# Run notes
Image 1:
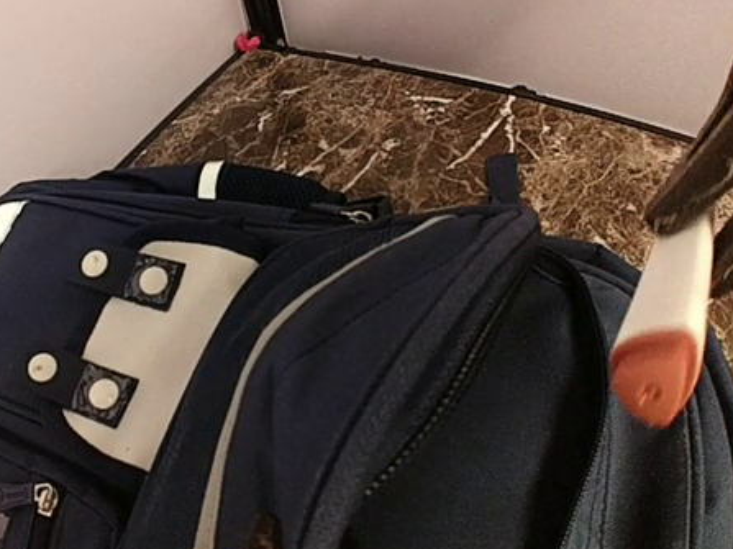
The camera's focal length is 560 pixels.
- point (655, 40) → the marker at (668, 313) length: 49 cm
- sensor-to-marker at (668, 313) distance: 7 cm
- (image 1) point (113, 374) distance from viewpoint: 23 cm
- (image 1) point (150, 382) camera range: 23 cm
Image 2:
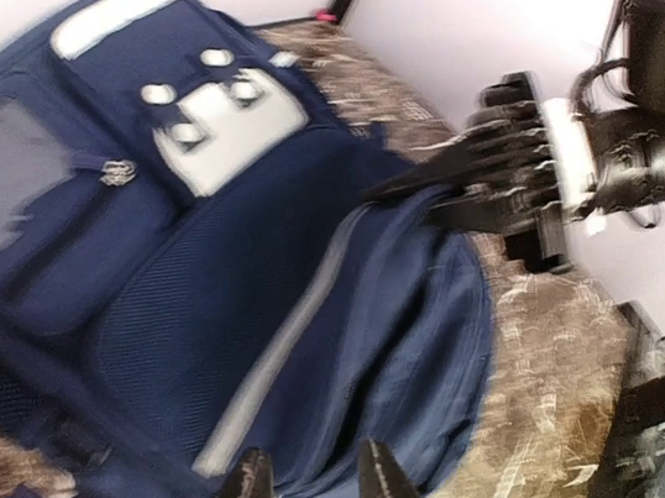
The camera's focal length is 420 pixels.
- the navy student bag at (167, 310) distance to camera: 21 cm
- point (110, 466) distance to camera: 19 cm
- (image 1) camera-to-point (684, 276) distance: 8 cm
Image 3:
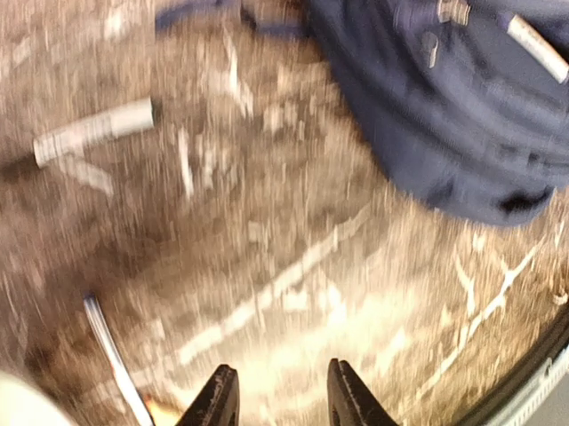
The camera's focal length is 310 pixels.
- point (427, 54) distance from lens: 15 cm
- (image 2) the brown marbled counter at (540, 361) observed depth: 43 cm
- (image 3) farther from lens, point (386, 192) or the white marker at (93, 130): Point (386, 192)
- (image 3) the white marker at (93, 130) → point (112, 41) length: 8 cm
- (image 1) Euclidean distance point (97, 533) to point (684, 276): 22 cm
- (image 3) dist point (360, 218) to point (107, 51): 24 cm
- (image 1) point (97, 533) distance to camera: 19 cm
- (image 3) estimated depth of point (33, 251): 17 cm
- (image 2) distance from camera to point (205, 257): 24 cm
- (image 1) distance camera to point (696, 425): 16 cm
